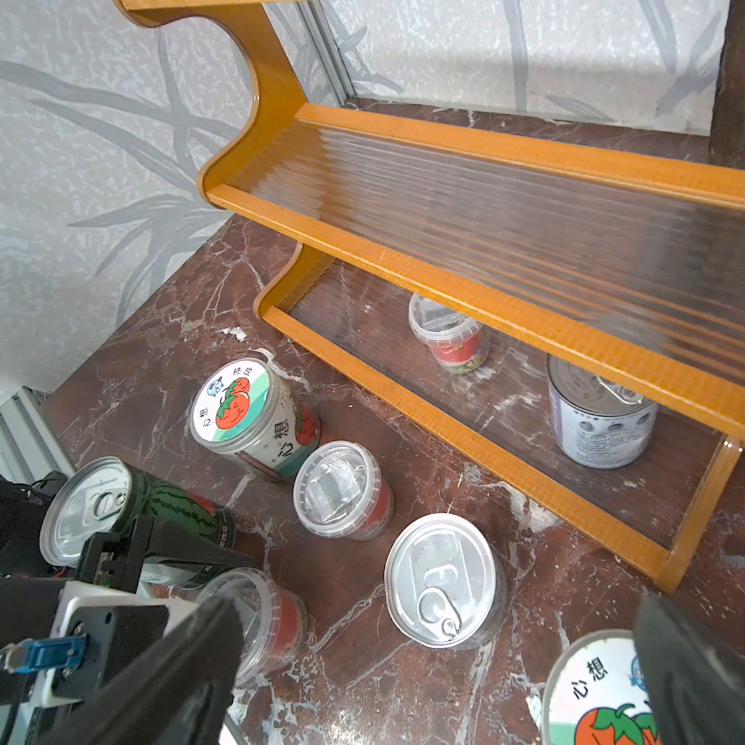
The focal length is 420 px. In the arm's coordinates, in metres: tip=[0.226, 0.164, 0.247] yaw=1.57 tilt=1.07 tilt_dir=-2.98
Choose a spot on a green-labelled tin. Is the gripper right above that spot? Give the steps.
Green-labelled tin: pixel (112, 492)
Going straight down, the gripper lands at: (537, 654)
Error right in the picture ≈ -0.290 m
Error up in the picture ≈ 0.093 m
Picture right, in the arm's axes = (cos(yaw), sin(yaw)) = (cos(1.57), sin(1.57)) = (0.001, 1.000)
Picture up, in the arm's axes = (-sin(yaw), cos(yaw)) = (-1.000, 0.001)
Move = error right · picture right + error up · picture up = -0.290 · (0.001, 1.000) + 0.093 · (-1.000, 0.001) = (-0.093, -0.290) m
Target = tip + move = (0.226, 0.164) + (-0.093, -0.290) = (0.133, -0.126) m
Length of the move = √((-0.093)² + (-0.290)²) = 0.305 m
Lined up (within 0.02 m)? 0.305 ≥ 0.02, so no
